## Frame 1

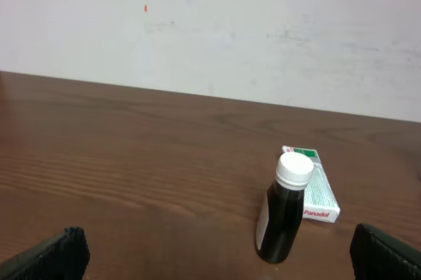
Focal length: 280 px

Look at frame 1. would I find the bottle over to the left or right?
right
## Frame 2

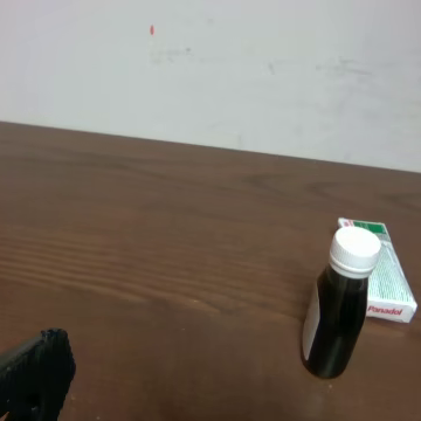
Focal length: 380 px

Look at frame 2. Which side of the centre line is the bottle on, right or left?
right
